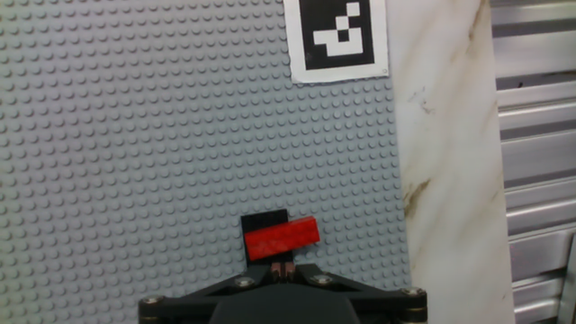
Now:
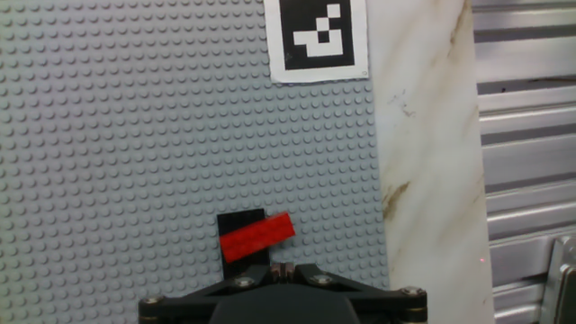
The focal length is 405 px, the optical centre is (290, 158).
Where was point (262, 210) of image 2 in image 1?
[285, 210]
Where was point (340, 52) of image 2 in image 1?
[360, 51]
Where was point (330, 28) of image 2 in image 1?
[350, 26]
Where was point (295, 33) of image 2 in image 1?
[315, 33]
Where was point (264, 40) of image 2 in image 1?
[284, 40]
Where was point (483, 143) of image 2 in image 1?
[502, 138]
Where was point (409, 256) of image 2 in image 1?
[430, 254]
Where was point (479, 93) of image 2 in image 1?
[497, 88]
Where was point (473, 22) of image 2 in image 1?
[491, 16]
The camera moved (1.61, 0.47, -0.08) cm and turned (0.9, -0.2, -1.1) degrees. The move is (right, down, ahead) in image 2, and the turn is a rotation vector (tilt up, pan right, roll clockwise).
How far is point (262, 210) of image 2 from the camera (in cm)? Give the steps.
Match in image 1: (285, 210)
Lens distortion: small
Without the rotation = (285, 210) rotated by (-0.9, 0.2, 1.1) degrees = (285, 216)
Parallax in x = 285 - 262 = 23 px
Pixels from centre = 285 - 290 = -5 px
Depth = (focal length * move right - pixels from centre * move ahead) / parallax = (405 * 1.61 - (-5) * (-0.08)) / 23 = (652.05 - 0.4) / 23 = 651.65 / 23 = 28.3 cm
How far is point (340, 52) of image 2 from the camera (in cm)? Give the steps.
Match in image 1: (360, 51)
Lens distortion: small
Without the rotation = (360, 51) rotated by (-0.9, 0.2, 1.1) degrees = (363, 59)
Parallax in x = 363 - 340 = 23 px
Pixels from centre = 363 - 290 = 73 px
Depth = (focal length * move right - pixels from centre * move ahead) / parallax = (405 * 1.61 - 73 * (-0.08)) / 23 = (652.05 - (-5.84)) / 23 = 657.89 / 23 = 28.6 cm
